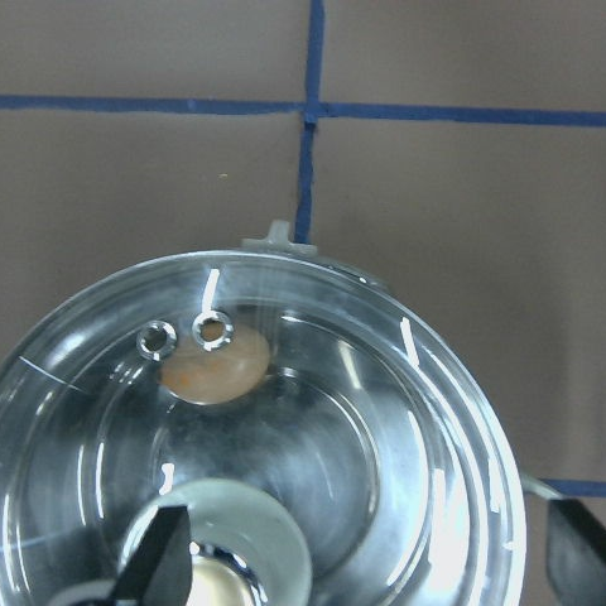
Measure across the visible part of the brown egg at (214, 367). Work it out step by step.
Actual size ≈ 6.0 cm
Opposite edges: (160, 381), (269, 353)
Apparent size = sqrt((269 - 160)^2 + (381 - 353)^2) = 113 px
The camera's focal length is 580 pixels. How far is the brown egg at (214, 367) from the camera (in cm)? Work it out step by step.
Distance from the camera = focal length * actual size / apparent size = 580 * 6.0 / 113 = 30.8 cm
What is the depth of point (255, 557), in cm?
19.9
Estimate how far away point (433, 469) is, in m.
0.320
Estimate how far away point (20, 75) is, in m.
0.389
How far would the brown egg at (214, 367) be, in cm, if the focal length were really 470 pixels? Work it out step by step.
Distance from the camera = focal length * actual size / apparent size = 470 * 6.0 / 113 = 25.0 cm
